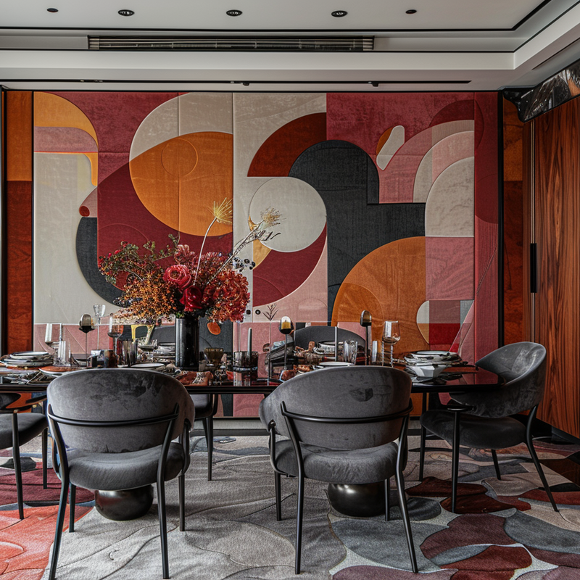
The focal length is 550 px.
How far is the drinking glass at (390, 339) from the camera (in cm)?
282.0
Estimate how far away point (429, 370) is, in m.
2.555
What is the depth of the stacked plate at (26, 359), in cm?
288.1
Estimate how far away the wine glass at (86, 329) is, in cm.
283.0
